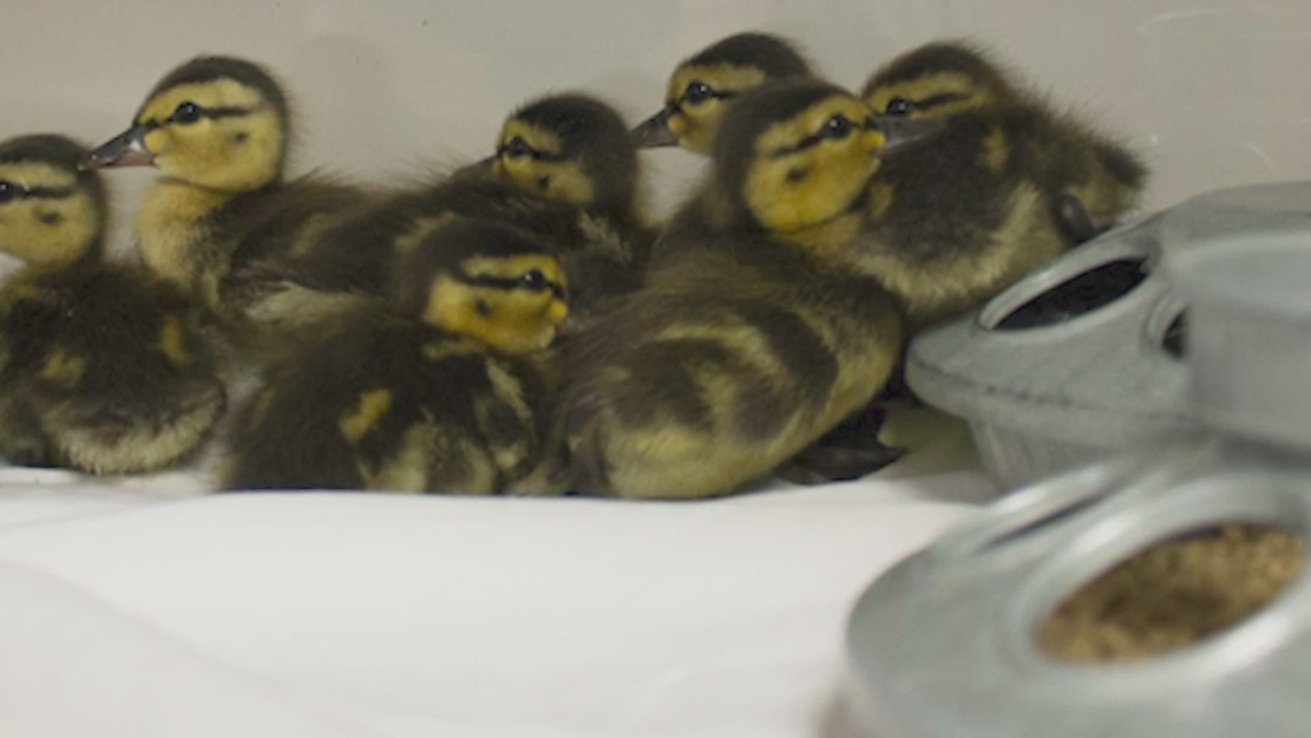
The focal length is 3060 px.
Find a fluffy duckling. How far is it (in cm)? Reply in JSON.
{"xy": [741, 312], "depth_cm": 72.0}
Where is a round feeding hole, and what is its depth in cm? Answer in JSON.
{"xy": [1173, 594], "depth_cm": 51.6}
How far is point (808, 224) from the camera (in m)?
0.77
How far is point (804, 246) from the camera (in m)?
0.77
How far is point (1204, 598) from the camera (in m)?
0.51
